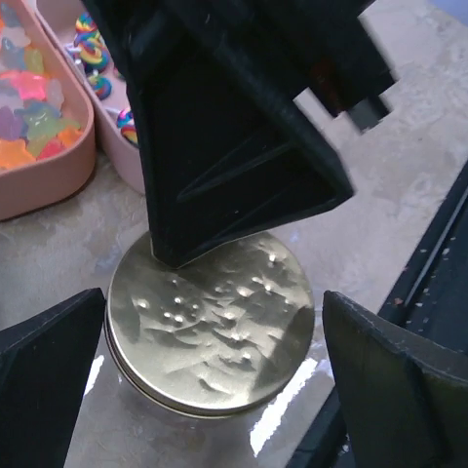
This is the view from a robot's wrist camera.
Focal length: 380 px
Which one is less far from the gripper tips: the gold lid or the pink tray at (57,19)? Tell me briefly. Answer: The nearer one: the gold lid.
